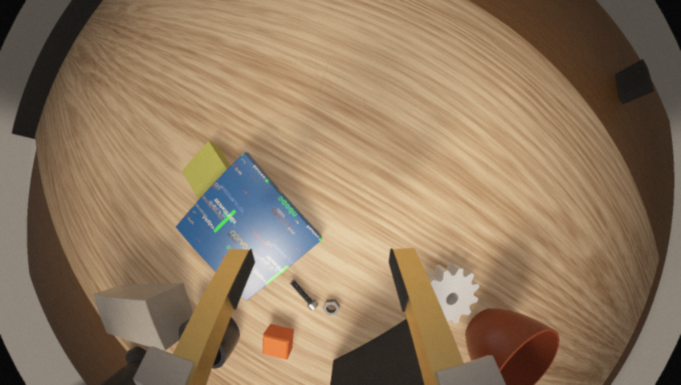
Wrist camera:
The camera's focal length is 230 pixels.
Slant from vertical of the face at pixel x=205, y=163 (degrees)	90 degrees
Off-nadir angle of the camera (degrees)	4 degrees
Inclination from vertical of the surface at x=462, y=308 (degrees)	90 degrees
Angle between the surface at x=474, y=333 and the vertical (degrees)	14 degrees
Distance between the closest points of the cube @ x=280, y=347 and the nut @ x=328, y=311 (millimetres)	38 mm
